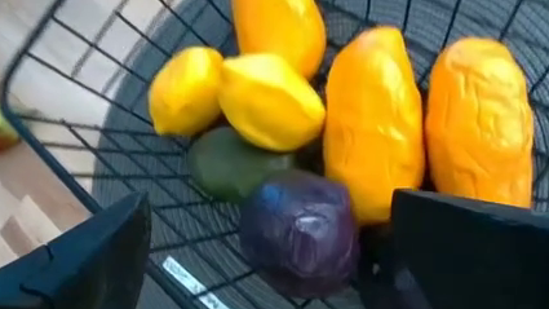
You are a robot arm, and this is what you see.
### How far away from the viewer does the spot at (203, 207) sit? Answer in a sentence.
In this image, the depth of the spot at (203, 207) is roughly 31.1 cm.

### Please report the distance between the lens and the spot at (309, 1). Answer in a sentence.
The spot at (309, 1) has a depth from the camera of 27.8 cm.

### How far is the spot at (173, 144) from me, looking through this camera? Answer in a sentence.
The spot at (173, 144) lies at roughly 33.0 cm from the camera.

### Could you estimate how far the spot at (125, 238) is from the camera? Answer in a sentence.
From where the picture was taken, the spot at (125, 238) is about 8.5 cm away.

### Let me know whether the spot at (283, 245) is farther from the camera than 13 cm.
Yes

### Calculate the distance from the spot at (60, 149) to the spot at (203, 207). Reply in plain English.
Straight-line distance, the spot at (60, 149) to the spot at (203, 207): 15.5 cm.

